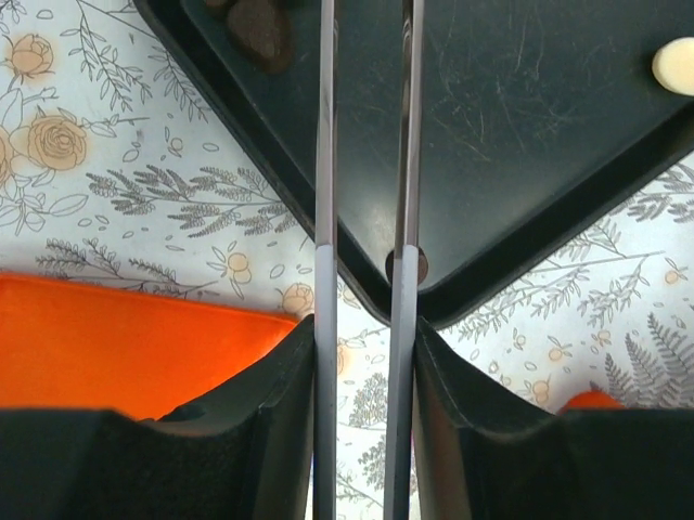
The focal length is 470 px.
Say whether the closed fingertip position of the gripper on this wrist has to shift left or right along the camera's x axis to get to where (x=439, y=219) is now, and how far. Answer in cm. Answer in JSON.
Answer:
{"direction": "right", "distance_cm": 4.6}

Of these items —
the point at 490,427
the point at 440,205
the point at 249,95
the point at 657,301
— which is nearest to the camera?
the point at 490,427

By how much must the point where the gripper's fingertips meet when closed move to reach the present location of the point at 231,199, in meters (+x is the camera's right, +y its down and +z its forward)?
(-0.067, -0.052, 0.100)

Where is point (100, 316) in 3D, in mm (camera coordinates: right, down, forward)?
(-131, 30, 254)

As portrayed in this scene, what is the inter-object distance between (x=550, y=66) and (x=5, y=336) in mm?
323

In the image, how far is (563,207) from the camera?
0.844 feet

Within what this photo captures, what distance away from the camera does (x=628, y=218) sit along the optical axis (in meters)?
0.271

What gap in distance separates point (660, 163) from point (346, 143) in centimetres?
16.9

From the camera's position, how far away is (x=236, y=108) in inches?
8.82

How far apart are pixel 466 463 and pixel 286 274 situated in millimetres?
207

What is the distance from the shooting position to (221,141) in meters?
0.242

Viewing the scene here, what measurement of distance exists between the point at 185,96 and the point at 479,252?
17.7 centimetres

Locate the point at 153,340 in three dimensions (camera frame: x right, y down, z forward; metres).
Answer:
(-0.105, 0.044, 0.259)

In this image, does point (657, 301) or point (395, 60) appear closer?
point (395, 60)

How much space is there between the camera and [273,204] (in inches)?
9.88

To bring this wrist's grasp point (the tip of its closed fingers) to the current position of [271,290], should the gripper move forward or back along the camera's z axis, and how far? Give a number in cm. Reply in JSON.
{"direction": "forward", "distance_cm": 11.2}

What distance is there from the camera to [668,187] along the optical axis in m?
0.269

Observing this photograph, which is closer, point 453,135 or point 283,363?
point 283,363

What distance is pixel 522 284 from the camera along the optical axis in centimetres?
27.4

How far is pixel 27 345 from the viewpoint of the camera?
0.253 metres

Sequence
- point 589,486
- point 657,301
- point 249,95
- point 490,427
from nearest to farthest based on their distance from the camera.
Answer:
point 589,486 < point 490,427 < point 249,95 < point 657,301

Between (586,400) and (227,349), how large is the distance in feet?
0.740

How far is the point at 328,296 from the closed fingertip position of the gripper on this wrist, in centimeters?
2.7

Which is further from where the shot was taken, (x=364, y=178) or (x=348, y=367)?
(x=348, y=367)

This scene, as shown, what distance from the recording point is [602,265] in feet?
0.906

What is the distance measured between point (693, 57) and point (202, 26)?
0.832 feet

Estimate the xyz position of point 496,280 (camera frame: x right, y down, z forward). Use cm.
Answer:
(8.1, 1.1, 24.9)
